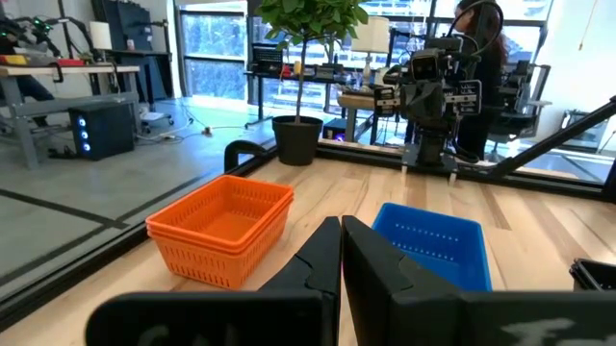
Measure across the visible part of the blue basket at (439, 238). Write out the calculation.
Actual size ≈ 13.2 cm
Edge pixels: (382, 206), (487, 266)
Apparent size = √((487 − 382)² + (266 − 206)²) = 121 px
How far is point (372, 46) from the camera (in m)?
2.029
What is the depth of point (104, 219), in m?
2.092
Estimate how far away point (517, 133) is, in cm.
302.2
